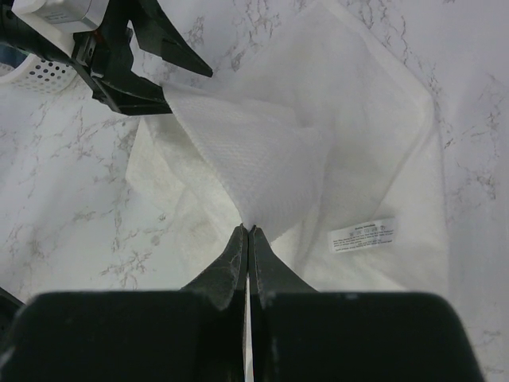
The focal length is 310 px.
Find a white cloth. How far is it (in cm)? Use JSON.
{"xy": [338, 142], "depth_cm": 36.5}
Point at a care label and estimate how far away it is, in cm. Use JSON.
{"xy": [371, 234], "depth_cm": 33.8}
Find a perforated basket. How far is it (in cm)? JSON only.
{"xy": [40, 76], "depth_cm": 42.8}
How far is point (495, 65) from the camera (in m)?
0.334
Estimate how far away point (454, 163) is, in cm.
32.9
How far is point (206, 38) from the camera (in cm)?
43.6
